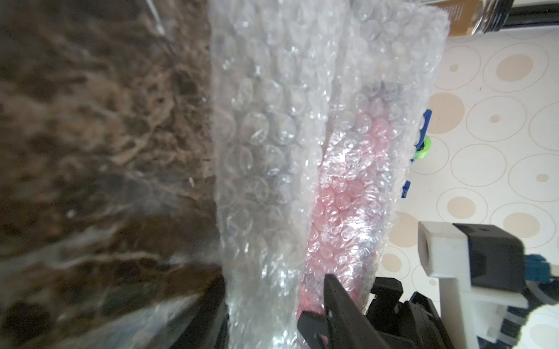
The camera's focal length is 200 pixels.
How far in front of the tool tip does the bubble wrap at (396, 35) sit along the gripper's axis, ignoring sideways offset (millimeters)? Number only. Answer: 64
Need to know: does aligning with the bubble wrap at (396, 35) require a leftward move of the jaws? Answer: nope
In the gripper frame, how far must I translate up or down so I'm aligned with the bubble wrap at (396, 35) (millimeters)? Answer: up: 103
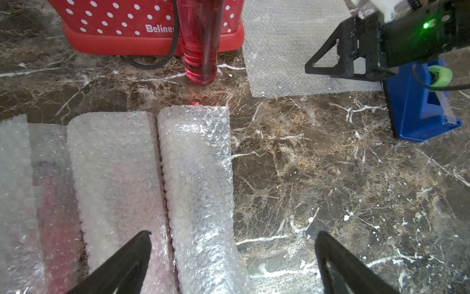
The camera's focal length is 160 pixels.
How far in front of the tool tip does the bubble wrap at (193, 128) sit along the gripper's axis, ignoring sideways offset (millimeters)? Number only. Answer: 127
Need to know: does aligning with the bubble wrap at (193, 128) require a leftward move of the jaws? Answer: yep
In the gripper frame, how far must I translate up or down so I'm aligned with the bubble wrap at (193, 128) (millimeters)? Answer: up: 16
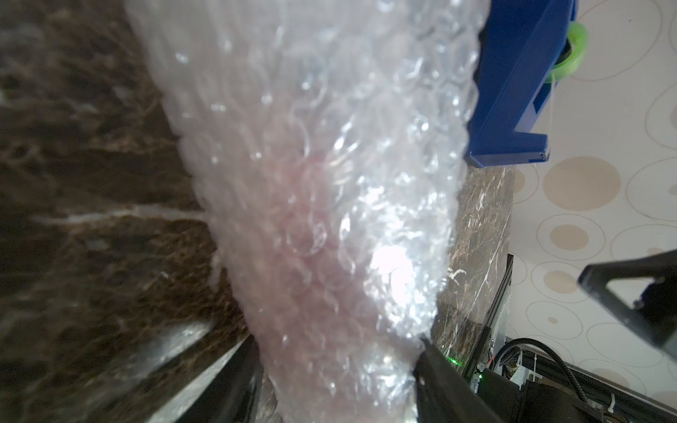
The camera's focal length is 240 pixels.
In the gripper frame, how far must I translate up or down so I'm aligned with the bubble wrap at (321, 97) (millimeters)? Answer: up: 85
